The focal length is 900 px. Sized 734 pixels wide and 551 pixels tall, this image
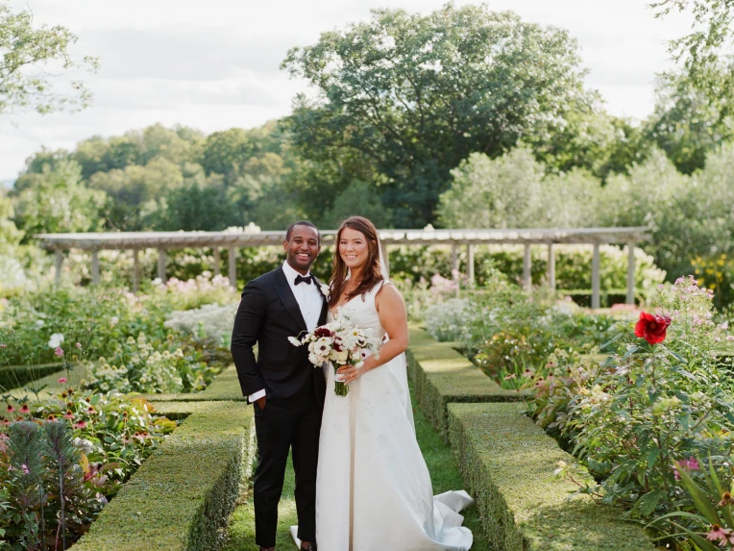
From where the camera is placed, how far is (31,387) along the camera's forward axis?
539 cm

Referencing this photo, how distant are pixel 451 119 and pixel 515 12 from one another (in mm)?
5172

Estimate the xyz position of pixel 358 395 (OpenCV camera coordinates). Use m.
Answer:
(-0.04, 0.63, 4.68)

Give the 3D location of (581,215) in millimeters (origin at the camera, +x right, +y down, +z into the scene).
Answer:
(6950, -1920, 29685)

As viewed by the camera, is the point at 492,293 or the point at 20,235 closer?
the point at 492,293

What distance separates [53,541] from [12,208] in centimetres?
3556

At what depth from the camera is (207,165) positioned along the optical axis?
55.4 metres

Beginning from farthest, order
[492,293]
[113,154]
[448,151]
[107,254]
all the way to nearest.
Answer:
[113,154] → [448,151] → [107,254] → [492,293]

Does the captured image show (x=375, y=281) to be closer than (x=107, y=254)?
Yes

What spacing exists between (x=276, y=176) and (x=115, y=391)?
4672cm

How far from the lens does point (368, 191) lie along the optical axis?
119ft

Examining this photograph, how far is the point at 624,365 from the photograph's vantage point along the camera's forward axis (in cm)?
440

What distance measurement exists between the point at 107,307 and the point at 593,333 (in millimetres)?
5994

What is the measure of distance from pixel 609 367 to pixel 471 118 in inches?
1332

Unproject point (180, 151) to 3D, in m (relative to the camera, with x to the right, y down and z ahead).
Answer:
(-12.15, -8.04, 58.50)

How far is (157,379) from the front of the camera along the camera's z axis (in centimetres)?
799

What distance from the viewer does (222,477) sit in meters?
4.84

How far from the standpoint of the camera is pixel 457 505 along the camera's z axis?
18.5 ft

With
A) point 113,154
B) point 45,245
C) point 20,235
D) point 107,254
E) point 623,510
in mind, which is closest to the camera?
point 623,510

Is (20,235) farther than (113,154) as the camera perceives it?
No

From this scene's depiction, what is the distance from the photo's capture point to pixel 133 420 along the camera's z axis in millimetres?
5572

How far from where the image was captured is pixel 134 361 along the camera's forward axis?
815cm

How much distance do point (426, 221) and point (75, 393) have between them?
3191 centimetres
